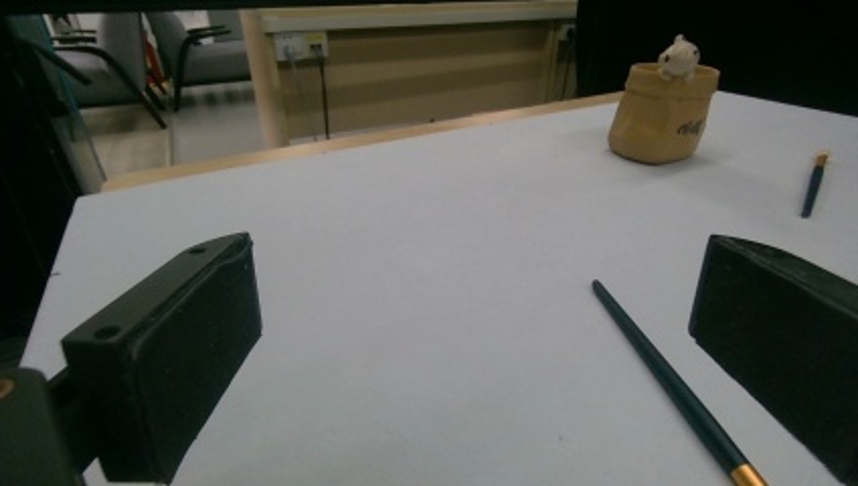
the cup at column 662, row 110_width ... 0.08 meters.
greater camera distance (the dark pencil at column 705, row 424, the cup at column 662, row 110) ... The cup.
